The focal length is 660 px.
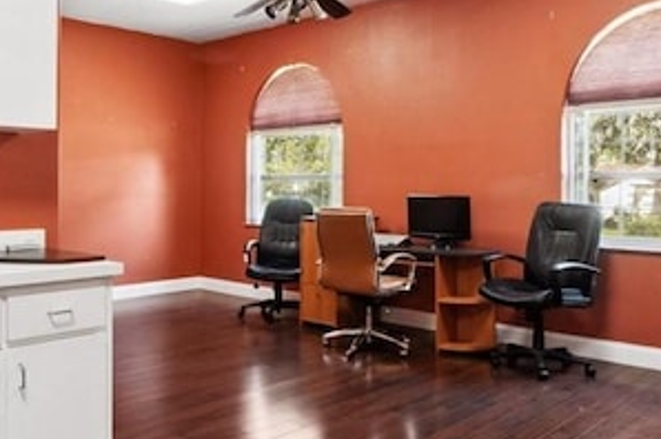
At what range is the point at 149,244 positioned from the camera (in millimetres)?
7094

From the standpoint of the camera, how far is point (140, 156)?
698 cm

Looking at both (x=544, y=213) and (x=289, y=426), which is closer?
(x=289, y=426)

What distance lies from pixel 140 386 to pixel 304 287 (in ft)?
7.27

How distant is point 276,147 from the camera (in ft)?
23.1

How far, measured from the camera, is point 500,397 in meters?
4.01

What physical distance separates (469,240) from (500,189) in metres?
0.48

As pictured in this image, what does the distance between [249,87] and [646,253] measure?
415cm

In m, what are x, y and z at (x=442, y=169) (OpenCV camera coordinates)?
(0.91, -0.43, 5.67)

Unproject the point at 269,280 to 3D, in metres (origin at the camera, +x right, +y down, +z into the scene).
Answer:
(-0.56, 0.52, 5.82)

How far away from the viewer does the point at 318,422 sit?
11.4ft

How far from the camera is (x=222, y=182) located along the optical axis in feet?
24.3

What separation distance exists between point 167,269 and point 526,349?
410 centimetres

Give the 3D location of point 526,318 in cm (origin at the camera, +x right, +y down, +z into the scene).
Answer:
(142, 72, 517)

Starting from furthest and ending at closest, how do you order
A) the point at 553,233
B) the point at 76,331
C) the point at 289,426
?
the point at 553,233 > the point at 289,426 > the point at 76,331

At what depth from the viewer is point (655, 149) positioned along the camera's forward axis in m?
4.76

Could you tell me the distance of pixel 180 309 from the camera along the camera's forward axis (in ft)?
21.0

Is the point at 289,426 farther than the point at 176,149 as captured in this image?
No

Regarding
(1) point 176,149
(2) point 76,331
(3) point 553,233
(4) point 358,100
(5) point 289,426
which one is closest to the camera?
(2) point 76,331

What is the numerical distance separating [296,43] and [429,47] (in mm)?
1552

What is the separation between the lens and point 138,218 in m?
6.98

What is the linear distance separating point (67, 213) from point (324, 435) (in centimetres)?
412

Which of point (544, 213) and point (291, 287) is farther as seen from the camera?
point (291, 287)
